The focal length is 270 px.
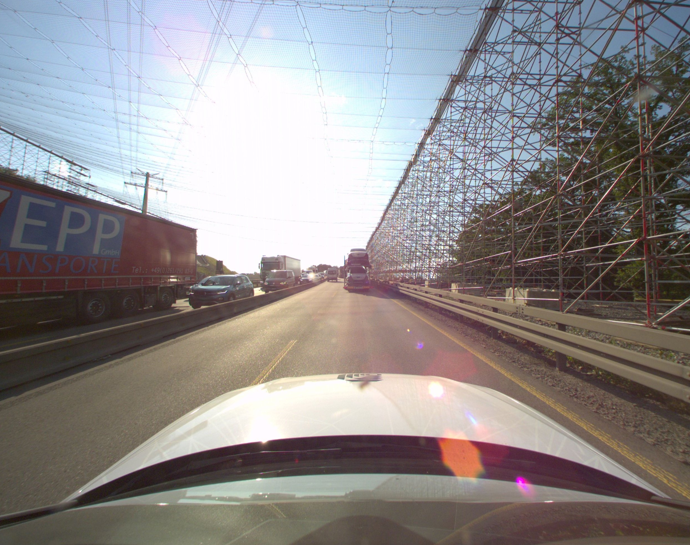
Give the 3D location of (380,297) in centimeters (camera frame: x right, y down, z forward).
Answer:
(232, 157, 1680)

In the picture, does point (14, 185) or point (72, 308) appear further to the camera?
point (72, 308)

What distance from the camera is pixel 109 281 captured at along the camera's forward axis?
9.64 m

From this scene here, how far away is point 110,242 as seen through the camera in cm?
969

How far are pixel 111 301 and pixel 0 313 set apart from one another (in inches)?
129

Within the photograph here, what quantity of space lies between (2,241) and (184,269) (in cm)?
703

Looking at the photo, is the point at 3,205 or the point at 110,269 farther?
the point at 110,269

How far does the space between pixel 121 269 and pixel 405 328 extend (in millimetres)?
10185

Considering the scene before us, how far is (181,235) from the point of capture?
45.0ft

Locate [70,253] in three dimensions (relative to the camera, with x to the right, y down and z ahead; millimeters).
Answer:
(-8049, -544, 8348)

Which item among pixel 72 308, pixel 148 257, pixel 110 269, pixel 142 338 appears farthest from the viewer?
pixel 148 257

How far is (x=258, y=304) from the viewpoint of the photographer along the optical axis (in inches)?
531

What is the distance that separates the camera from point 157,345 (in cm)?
630

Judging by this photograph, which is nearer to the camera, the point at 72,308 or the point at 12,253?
the point at 12,253

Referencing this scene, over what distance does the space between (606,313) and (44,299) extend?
1907cm

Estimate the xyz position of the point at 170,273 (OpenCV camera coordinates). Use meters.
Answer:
(-7.95, 0.04, 12.76)

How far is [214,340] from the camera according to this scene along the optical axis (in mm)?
6372

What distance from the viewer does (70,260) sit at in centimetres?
833

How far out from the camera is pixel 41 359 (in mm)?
4295

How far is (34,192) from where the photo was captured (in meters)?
7.47

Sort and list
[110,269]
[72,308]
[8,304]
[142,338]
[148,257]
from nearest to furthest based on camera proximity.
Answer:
[142,338]
[8,304]
[72,308]
[110,269]
[148,257]

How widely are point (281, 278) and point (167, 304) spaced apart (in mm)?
11267

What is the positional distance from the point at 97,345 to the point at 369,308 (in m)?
8.80
